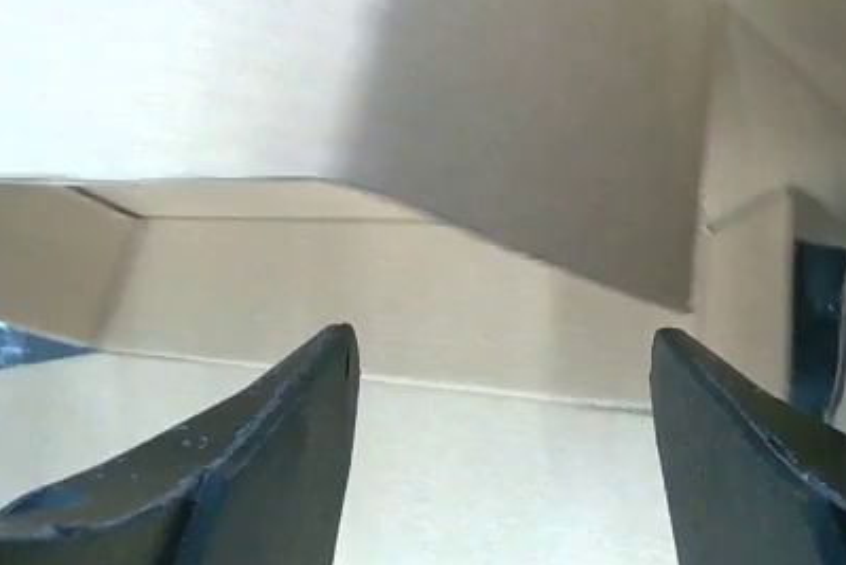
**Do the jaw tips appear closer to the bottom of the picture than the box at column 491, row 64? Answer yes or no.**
Yes.

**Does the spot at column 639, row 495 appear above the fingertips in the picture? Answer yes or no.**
No.

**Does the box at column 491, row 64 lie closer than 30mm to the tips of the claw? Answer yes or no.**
No.

